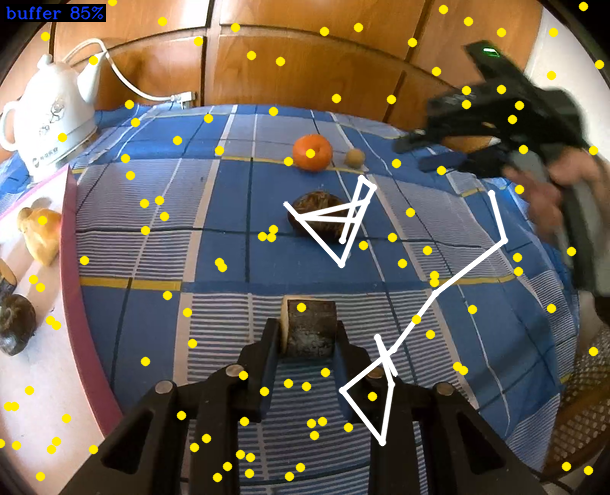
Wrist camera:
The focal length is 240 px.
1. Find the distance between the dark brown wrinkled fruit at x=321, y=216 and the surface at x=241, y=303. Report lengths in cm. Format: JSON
{"value_cm": 8.0}
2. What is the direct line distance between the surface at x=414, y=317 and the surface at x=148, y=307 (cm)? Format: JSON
{"value_cm": 17.3}
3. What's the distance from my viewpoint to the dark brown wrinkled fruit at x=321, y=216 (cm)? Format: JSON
{"value_cm": 16.1}
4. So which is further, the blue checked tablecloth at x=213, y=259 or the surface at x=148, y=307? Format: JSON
{"value": "blue checked tablecloth at x=213, y=259"}
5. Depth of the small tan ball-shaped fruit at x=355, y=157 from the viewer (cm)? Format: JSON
{"value_cm": 25.5}
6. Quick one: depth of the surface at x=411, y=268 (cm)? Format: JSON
{"value_cm": 17.9}
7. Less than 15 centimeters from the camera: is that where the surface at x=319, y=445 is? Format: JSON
{"value": true}
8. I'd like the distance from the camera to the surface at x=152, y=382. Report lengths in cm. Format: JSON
{"value_cm": 9.0}
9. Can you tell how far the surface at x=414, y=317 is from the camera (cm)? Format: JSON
{"value_cm": 14.9}
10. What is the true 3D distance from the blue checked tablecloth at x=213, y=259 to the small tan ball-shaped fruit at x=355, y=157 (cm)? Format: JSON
{"value_cm": 20.5}
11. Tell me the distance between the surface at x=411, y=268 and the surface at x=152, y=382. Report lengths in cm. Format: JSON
{"value_cm": 19.7}
